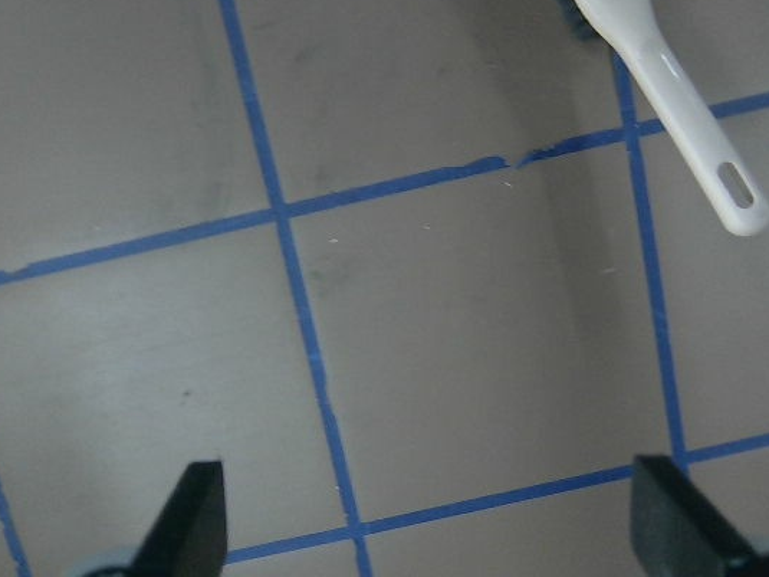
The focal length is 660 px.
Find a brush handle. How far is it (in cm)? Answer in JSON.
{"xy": [728, 184], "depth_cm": 36.9}
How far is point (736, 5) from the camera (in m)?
0.430
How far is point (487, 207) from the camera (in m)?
0.450
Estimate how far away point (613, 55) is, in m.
0.435
